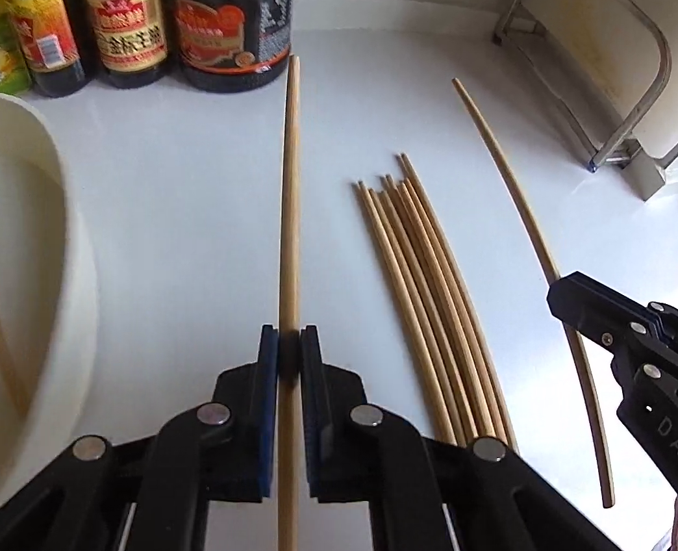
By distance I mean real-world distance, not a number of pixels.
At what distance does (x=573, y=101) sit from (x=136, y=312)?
467 millimetres

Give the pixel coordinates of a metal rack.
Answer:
(607,62)

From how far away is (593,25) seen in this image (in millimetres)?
282

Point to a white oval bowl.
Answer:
[55,166]

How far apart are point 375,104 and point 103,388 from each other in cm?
30.2

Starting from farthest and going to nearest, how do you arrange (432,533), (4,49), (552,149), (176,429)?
(552,149) > (4,49) > (176,429) > (432,533)

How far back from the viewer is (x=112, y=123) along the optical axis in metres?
0.266

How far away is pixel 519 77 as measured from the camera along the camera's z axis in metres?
0.396

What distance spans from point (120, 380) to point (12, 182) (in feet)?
0.523

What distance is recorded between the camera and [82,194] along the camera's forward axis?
0.237 metres

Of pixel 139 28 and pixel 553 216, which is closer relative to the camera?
pixel 139 28

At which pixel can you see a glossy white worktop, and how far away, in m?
(172, 205), 0.248 m

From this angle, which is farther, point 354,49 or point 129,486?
point 354,49

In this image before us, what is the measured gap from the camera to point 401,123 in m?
0.319

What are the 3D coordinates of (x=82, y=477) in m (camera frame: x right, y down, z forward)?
(-0.045, 0.039, 0.055)

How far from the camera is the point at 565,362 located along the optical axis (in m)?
0.258

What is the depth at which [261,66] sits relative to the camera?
0.282 metres

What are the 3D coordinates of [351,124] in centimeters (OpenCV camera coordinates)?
(1.2, -12.2, 30.7)

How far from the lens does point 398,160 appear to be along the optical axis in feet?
0.983

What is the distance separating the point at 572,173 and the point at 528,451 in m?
0.268
